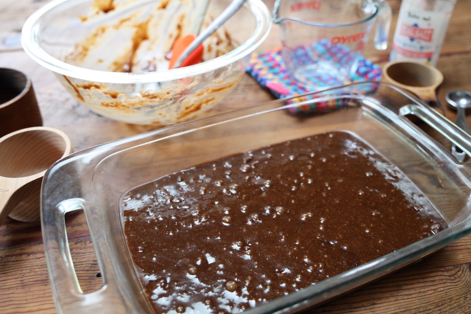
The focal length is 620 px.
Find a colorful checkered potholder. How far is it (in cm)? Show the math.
Location: (289, 85)
Opposite edges: (247, 71), (379, 78)
Apparent span = sqrt((379 - 247)**2 + (78 - 71)**2) = 132 px
Actual span ~ 15.5 cm
Depth = focal length * actual span / apparent span = 620 * 15.5 / 132 = 72.8 cm
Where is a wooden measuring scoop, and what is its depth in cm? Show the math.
Location: (416, 80)
Opposite edges: (386, 64), (444, 111)
Apparent span = sqrt((444 - 386)**2 + (111 - 64)**2) = 75 px
Actual span ~ 8.3 cm
Depth = focal length * actual span / apparent span = 620 * 8.3 / 75 = 68.6 cm
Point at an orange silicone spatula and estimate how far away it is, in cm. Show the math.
Location: (181, 48)
Opposite edges: (168, 65), (201, 44)
Apparent span = sqrt((201 - 168)**2 + (65 - 44)**2) = 39 px
Actual span ~ 4.2 cm
Depth = focal length * actual span / apparent span = 620 * 4.2 / 39 = 66.8 cm
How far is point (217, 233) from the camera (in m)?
0.54
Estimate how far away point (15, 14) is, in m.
0.85
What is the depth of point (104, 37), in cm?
68.3
